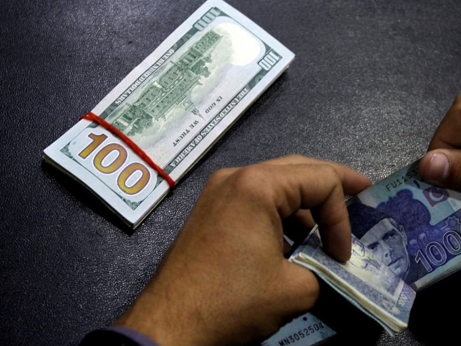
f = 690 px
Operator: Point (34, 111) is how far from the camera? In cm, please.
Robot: 40.4
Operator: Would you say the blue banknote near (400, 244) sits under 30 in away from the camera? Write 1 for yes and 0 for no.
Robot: 1
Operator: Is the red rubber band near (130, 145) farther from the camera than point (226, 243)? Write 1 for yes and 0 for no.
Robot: 1
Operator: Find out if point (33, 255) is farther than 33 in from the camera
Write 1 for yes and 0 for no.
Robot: 0
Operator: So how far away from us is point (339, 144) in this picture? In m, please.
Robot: 0.411
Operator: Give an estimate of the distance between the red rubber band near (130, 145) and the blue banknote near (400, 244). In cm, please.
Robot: 16.2
